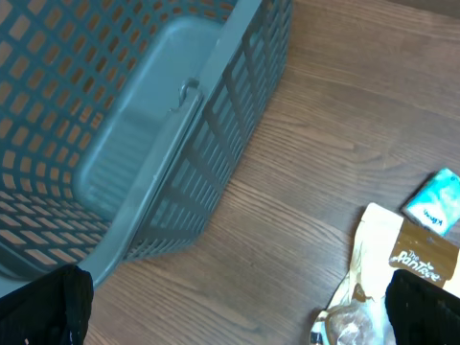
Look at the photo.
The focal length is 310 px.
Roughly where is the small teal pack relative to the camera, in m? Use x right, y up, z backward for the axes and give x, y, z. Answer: (0.258, -0.029, -0.377)
